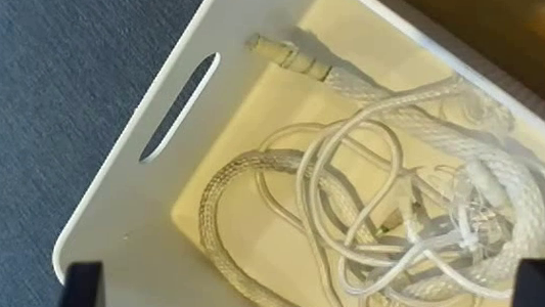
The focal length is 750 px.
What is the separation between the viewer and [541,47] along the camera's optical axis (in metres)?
0.535

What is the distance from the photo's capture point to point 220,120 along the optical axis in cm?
61.2

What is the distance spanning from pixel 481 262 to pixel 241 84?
0.223 m

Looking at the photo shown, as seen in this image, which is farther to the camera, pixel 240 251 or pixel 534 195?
pixel 240 251

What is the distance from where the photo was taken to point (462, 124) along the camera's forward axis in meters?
0.568

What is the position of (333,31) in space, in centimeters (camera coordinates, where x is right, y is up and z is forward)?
(4.5, 9.3, 59.5)

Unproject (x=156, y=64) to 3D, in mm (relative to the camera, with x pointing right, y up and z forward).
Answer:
(-241, 183, 1554)

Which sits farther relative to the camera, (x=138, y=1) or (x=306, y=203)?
(x=138, y=1)

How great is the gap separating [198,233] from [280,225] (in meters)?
0.079

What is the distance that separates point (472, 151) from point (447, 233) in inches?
2.66

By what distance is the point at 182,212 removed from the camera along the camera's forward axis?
0.667 meters

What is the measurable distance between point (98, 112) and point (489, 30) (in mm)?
1203

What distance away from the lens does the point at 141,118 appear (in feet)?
1.595

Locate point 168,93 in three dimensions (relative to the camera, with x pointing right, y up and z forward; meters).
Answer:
(-0.069, 0.039, 0.493)

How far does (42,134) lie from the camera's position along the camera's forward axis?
5.572ft

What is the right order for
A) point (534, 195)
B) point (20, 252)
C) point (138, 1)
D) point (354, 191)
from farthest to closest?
point (20, 252) → point (138, 1) → point (354, 191) → point (534, 195)

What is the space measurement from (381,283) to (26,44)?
1.326 metres

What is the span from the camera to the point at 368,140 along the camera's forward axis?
59.4cm

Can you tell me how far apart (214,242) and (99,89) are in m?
1.038

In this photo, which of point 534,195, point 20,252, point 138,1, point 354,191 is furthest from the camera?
point 20,252

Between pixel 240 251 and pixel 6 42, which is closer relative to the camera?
pixel 240 251

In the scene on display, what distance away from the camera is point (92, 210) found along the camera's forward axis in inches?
20.71

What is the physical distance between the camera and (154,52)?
5.108ft
